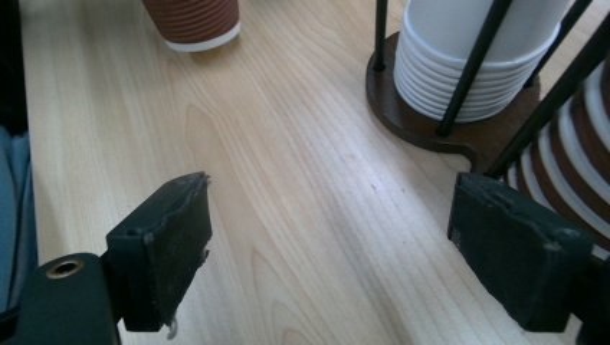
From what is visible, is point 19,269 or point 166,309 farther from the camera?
point 19,269

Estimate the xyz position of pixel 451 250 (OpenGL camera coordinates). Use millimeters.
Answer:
(79, -42, -167)

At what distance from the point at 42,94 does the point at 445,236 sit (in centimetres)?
33.8

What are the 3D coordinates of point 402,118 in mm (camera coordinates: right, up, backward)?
(61, 34, -196)

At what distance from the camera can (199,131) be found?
0.746ft

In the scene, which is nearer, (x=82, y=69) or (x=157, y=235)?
(x=157, y=235)

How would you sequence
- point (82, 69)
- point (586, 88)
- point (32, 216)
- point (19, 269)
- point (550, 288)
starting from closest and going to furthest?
point (550, 288) < point (586, 88) < point (19, 269) < point (32, 216) < point (82, 69)

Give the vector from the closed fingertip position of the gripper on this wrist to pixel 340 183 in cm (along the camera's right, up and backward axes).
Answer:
(1.3, 0.0, -8.1)

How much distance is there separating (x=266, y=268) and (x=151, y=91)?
0.576ft

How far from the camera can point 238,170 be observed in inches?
8.18

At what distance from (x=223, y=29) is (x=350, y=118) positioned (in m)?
0.115

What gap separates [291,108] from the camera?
0.225 m

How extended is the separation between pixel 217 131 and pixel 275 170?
0.056 m

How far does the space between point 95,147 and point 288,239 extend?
167 millimetres

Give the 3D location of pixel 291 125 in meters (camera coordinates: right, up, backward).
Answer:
(-0.009, 0.032, -0.218)

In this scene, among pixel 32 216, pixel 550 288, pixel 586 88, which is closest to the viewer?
pixel 550 288

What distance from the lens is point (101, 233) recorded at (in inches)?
7.89

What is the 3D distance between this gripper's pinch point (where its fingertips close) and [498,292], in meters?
0.058

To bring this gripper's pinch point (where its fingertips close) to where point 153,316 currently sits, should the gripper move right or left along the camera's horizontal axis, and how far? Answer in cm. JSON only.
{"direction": "left", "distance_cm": 4.1}

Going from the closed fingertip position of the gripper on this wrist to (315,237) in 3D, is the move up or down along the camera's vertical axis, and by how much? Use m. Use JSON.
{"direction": "down", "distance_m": 0.031}

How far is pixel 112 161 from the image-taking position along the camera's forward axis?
0.226 metres

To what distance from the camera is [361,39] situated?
0.247 m

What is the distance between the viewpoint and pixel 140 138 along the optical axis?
23.2 centimetres

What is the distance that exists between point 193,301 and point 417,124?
167 mm

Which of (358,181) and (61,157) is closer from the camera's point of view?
(358,181)

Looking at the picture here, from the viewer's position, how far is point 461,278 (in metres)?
0.160

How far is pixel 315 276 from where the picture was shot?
0.559ft
